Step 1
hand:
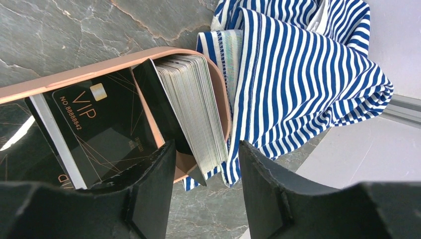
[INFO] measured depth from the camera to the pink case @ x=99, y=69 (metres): 0.124
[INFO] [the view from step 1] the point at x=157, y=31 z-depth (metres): 0.170
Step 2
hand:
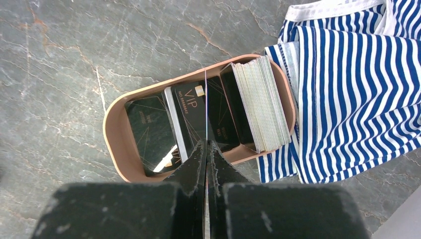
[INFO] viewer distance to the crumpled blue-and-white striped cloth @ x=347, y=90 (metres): 0.221
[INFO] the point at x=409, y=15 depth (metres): 0.244
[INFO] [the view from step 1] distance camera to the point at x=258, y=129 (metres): 0.204
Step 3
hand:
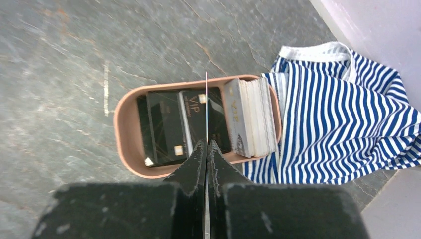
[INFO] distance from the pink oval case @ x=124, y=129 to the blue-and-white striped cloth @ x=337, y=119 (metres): 0.260
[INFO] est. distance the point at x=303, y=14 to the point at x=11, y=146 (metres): 0.420
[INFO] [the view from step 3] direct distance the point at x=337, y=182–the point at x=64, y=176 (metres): 0.358
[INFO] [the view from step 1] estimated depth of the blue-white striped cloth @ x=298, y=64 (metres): 0.207
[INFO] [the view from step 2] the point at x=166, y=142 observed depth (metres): 0.237
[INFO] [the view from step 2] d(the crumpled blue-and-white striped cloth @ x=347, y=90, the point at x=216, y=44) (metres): 0.149
